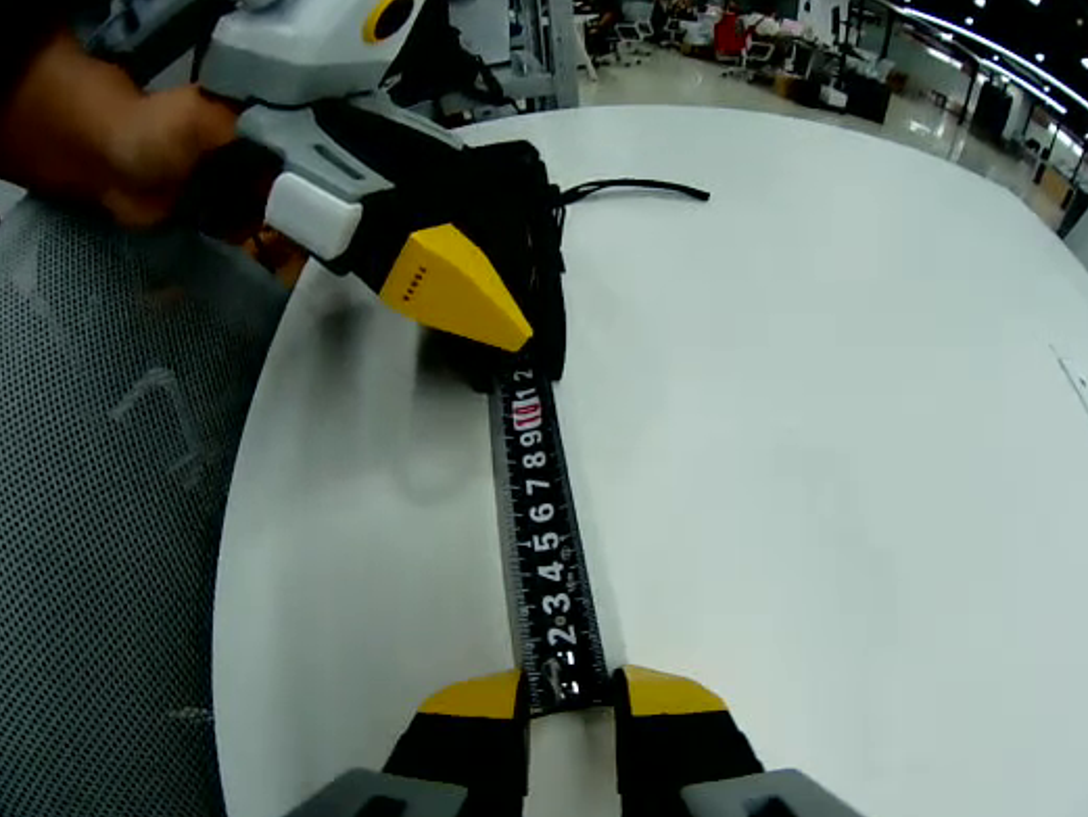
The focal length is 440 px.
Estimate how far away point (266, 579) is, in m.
0.146
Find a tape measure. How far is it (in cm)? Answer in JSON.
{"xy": [552, 602], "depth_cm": 12.2}
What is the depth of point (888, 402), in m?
0.172
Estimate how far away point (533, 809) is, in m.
0.106
